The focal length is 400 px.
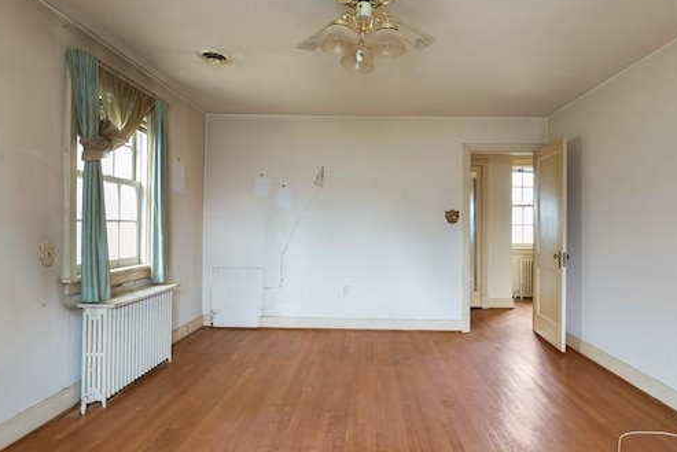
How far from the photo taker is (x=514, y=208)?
684cm

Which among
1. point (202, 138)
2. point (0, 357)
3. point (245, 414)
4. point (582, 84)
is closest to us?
point (0, 357)

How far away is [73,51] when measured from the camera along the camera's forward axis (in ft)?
8.55

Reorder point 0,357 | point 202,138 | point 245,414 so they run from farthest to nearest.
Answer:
point 202,138 > point 245,414 > point 0,357

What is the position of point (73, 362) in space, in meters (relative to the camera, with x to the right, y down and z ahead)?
(-1.76, 0.90, 2.74)

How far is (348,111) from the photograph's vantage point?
4.55 m

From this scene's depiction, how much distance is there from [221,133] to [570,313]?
441 cm

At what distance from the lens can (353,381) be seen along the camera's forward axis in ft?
10.5

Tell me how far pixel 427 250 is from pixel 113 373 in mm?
3313

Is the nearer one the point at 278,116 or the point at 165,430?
the point at 165,430

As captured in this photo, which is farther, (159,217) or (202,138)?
(202,138)

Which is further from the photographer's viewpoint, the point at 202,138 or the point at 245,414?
the point at 202,138

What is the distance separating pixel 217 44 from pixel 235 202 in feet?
7.43

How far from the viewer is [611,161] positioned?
11.0 feet

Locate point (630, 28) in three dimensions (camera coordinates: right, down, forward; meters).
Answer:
(1.89, -1.28, 2.45)

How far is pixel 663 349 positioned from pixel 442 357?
170 centimetres

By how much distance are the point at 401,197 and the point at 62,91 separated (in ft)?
11.0

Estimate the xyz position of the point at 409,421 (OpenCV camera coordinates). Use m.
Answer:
(0.46, 1.24, 2.53)

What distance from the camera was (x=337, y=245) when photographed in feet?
15.7

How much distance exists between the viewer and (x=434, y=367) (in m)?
3.49

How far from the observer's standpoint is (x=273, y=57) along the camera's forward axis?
3.06m

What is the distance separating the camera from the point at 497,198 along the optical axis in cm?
597

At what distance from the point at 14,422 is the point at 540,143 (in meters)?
5.20
